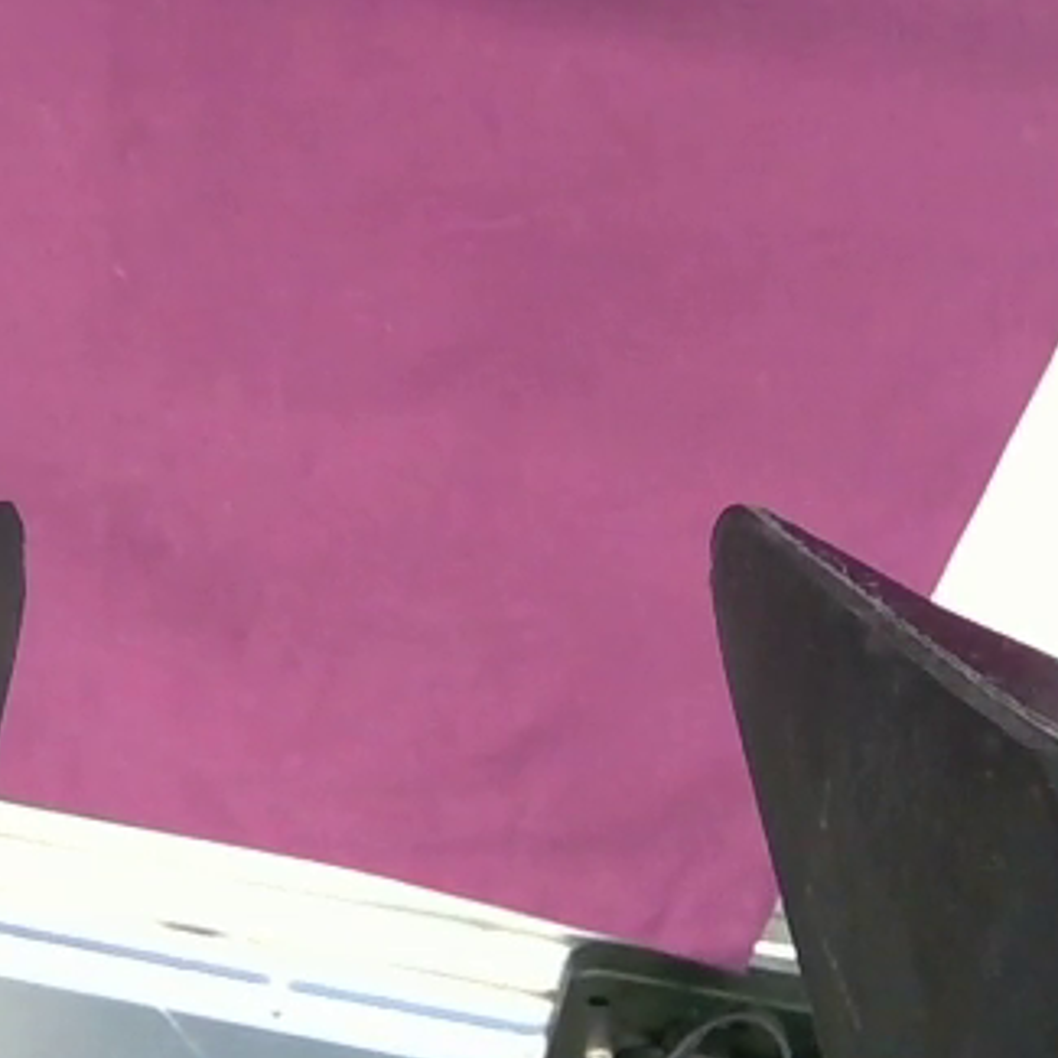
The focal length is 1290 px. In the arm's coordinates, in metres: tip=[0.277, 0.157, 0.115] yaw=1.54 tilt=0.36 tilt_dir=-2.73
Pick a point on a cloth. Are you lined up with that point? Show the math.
Cloth: at (369, 96)
Spot straight below the gripper: (463, 184)
Error right in the picture ≈ -0.017 m
Error up in the picture ≈ 0.016 m
Picture right, in the arm's axes = (cos(yaw), sin(yaw)) = (cos(1.54), sin(1.54)) = (0.031, 1.000)
Picture up, in the arm's axes = (-sin(yaw), cos(yaw)) = (-1.000, 0.031)
Move = error right · picture right + error up · picture up = -0.017 · (0.031, 1.000) + 0.016 · (-1.000, 0.031) = (-0.017, -0.017) m
Target = tip + move = (0.277, 0.157) + (-0.017, -0.017) = (0.260, 0.140) m
Length of the move = √((-0.017)² + (-0.017)²) = 0.024 m
Lined up (within 0.02 m)? 0.024 ≥ 0.02, so no
